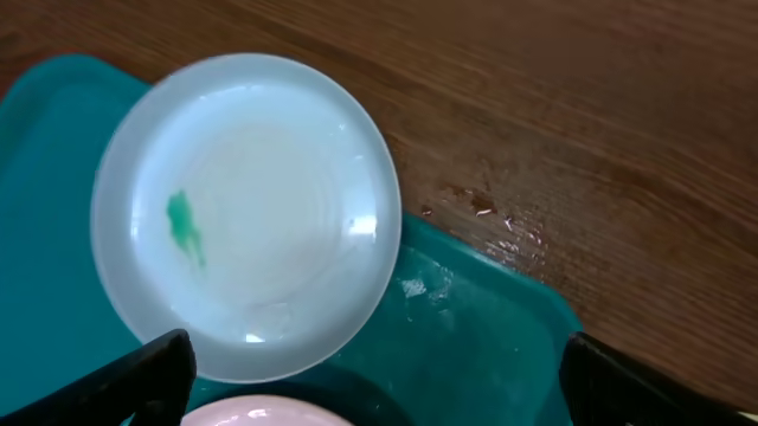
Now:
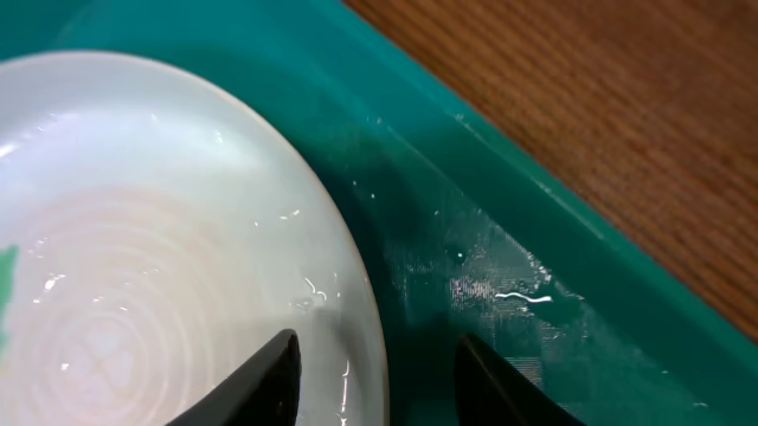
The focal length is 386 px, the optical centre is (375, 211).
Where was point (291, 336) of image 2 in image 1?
on the gripper
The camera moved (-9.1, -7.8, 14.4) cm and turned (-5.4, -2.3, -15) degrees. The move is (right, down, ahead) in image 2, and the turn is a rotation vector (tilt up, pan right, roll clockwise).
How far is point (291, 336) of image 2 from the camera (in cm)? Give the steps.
Same point in image 1: it moves with the camera, so can't triangulate
Estimated depth ≈ 9.0 cm
